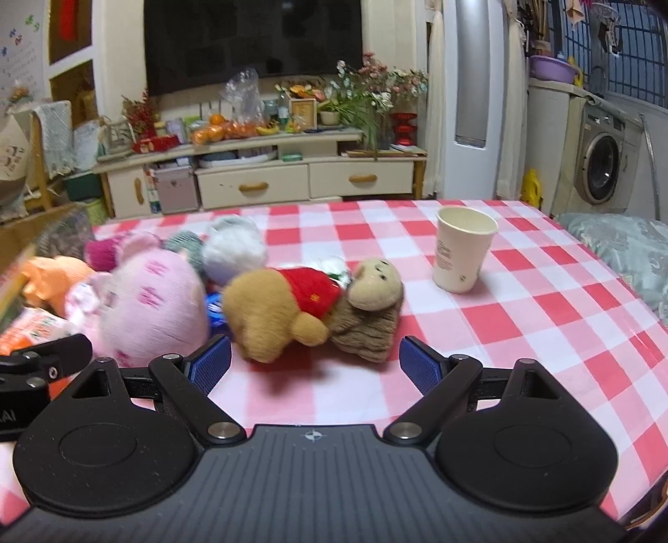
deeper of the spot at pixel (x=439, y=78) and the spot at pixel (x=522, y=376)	The spot at pixel (x=439, y=78).
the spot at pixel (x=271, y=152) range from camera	112 centimetres.
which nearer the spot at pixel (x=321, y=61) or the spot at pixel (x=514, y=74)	The spot at pixel (x=514, y=74).
